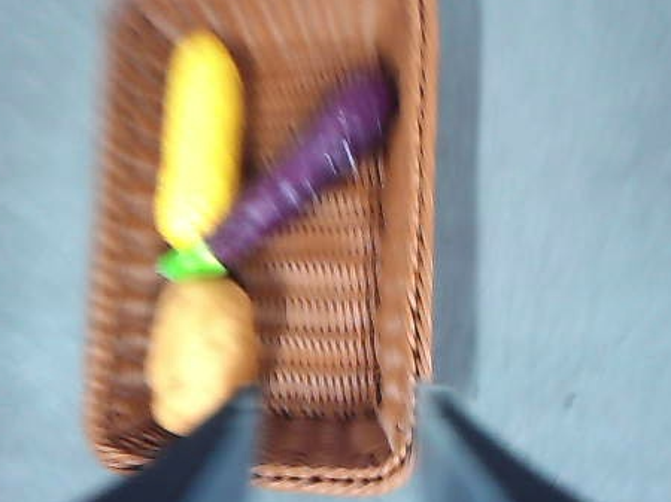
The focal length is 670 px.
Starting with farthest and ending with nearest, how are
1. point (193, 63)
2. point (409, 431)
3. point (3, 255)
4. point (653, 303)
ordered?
point (3, 255)
point (193, 63)
point (653, 303)
point (409, 431)

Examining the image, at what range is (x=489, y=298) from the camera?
0.398m

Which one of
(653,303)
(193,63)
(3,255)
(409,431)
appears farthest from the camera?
(3,255)

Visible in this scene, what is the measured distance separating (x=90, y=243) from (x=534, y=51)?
0.314 meters

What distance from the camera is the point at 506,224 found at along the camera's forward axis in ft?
1.321

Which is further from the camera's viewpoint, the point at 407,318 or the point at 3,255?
the point at 3,255

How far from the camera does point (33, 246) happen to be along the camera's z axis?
1.532 ft

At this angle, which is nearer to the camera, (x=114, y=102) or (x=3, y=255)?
(x=114, y=102)

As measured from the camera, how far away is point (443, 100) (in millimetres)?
422

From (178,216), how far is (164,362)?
0.083 meters

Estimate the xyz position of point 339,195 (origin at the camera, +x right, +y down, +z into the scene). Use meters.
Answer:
(0.002, -0.034, 0.419)

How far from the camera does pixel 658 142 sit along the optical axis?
1.286ft

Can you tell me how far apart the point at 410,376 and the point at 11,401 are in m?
0.282

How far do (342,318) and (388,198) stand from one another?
77 millimetres

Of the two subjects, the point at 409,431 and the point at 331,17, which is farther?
the point at 331,17

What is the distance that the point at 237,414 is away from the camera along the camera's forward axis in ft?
0.360

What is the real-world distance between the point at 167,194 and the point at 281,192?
7.1cm

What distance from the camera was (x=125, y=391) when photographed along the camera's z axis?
0.388 m

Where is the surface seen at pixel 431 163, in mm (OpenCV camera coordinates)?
(51, -47, 357)

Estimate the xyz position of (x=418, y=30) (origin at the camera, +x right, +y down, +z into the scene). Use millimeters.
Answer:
(44, -118, 363)

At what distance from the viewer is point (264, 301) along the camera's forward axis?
1.370 ft

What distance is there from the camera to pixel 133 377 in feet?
1.295

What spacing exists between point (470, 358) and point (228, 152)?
187 millimetres
